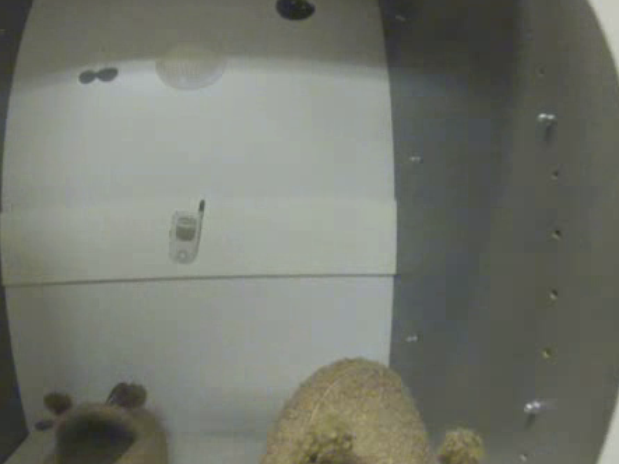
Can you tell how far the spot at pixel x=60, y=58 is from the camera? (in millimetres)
Approximately 362 millimeters.

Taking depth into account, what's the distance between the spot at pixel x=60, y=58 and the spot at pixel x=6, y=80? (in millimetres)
About 56 millimeters, straight-line.

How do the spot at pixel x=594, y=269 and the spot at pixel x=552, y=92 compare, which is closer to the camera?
I'd say the spot at pixel x=594, y=269.

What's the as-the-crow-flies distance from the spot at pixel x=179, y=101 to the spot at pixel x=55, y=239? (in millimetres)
Straight line: 172 millimeters.

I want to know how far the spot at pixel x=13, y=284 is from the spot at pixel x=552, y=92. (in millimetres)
approx 416 millimeters

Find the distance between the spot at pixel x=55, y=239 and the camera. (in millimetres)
Looks like 350 millimeters.

